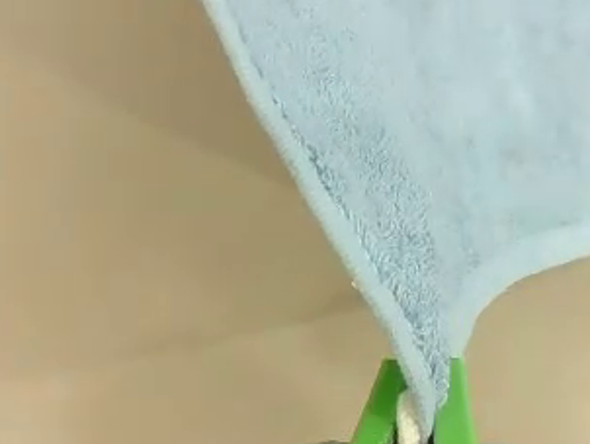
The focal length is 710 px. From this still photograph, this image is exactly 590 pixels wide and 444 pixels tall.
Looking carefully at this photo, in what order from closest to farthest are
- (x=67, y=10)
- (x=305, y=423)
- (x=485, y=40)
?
1. (x=67, y=10)
2. (x=485, y=40)
3. (x=305, y=423)

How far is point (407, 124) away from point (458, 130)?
26 millimetres

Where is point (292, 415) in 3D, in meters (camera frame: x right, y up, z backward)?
(-0.003, -0.094, -0.338)

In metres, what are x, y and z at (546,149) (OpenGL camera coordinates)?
(0.123, 0.036, -0.332)

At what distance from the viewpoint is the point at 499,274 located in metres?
0.34

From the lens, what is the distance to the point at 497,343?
35.5 centimetres

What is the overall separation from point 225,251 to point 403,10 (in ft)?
0.43

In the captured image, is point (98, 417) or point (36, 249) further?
point (98, 417)

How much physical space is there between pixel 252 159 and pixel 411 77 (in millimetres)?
78

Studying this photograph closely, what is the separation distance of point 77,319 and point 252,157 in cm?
10.6

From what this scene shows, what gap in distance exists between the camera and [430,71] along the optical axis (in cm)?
30.7

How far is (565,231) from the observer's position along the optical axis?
13.65 inches

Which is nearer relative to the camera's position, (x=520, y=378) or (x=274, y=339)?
(x=274, y=339)

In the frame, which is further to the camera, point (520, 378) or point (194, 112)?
point (520, 378)

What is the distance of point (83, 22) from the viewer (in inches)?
10.81

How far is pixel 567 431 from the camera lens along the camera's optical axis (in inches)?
15.07

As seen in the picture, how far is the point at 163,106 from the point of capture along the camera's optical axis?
0.953 feet

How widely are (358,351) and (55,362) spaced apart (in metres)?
0.14

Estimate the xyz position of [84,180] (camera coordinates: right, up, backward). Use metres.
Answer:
(-0.089, 0.017, -0.291)

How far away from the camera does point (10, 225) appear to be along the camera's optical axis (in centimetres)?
28.8

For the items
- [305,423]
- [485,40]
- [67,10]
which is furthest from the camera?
[305,423]

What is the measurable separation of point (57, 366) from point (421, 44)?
0.22 metres

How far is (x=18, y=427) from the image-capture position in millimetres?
309
